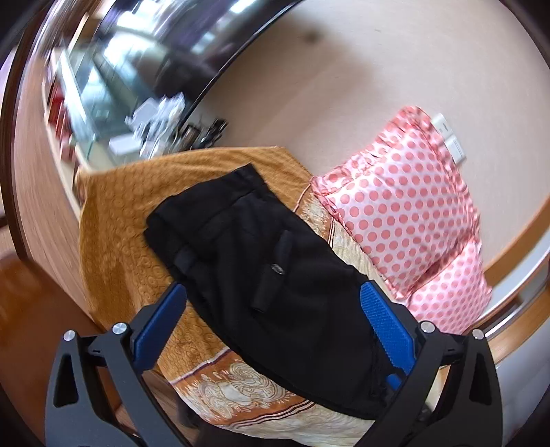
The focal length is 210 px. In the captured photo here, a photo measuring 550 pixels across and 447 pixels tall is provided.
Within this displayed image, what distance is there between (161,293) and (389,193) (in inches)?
22.34

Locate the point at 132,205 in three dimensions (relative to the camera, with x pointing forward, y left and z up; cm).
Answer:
(14.5, 11.7, 1.6)

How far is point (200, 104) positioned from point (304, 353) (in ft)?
2.783

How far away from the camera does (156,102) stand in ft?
1.536

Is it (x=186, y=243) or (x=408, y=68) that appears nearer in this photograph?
(x=186, y=243)

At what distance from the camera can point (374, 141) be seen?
570 millimetres

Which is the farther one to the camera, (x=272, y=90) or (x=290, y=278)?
(x=272, y=90)

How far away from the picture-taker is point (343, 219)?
561 mm

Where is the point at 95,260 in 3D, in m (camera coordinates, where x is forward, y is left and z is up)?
(0.170, 0.200, -0.040)

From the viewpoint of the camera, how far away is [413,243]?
1.737 feet

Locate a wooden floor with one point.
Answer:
[24,303]

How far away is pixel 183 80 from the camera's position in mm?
504

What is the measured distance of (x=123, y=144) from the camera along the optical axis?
0.485 meters

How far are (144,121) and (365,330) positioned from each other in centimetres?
72.6

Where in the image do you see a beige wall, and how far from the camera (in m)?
[378,69], 0.477 m

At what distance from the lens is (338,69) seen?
52.2 cm

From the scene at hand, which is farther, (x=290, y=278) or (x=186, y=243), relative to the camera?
(x=290, y=278)

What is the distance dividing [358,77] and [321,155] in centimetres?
30.4

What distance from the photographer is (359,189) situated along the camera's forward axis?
0.531 meters
